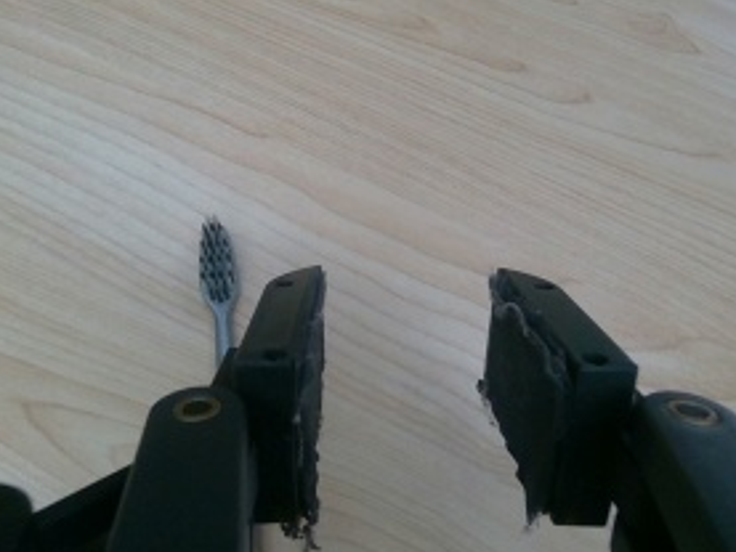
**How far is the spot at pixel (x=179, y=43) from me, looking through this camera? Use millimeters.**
242 millimeters

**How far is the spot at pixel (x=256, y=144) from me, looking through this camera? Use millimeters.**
229 millimeters

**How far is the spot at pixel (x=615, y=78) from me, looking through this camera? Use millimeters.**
282 millimeters

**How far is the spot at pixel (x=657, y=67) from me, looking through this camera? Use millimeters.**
290 millimeters

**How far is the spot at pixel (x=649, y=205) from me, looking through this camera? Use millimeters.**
253 millimeters

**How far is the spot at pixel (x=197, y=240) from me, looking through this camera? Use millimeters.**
208 millimeters

